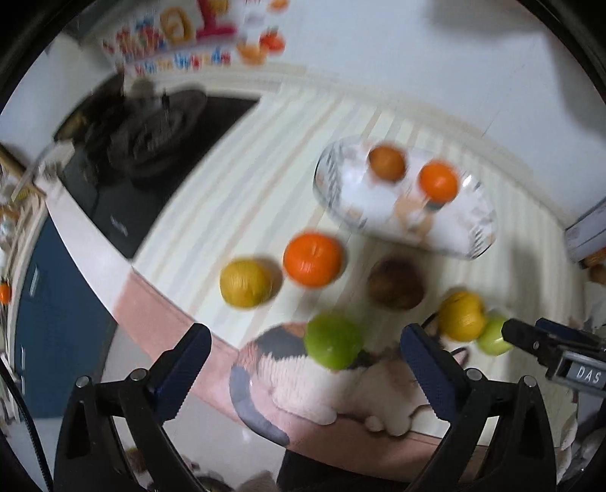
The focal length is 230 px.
1. is the brown fruit at (x=396, y=283) closer than 20 in to the camera
Answer in JSON.
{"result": true}
2. How far is the duller orange fruit at (x=386, y=162) from me, looking through this camera, in inches? No need to be exact. Answer in JSON.
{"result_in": 11}
3. nearer the camera? the big lemon at (x=461, y=315) or the black stove at (x=144, y=151)
Answer in JSON.
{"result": "big lemon"}
4. Range to the orange tangerine at (x=313, y=259), in inches? No need to be exact. Answer in JSON.
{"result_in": 9}
5. Is the point at (x=195, y=363) less than 6.9 in from the camera? Answer in JSON.
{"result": true}
6. Which has the larger depth value, the small yellow fruit at (x=245, y=282) or the oval floral plate at (x=466, y=226)? Answer in JSON.
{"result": "oval floral plate"}
7. Compared with the green apple at (x=492, y=334), is the point at (x=297, y=108) farther from the camera? Answer in JSON.
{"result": true}
